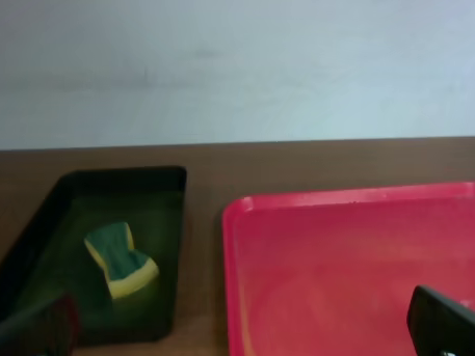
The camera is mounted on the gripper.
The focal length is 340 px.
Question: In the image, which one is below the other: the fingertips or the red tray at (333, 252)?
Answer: the fingertips

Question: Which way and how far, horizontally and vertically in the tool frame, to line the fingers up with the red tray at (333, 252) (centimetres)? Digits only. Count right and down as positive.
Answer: 10.9, 18.3

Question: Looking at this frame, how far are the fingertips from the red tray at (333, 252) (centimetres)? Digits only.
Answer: 34.2

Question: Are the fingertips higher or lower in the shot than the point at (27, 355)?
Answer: higher

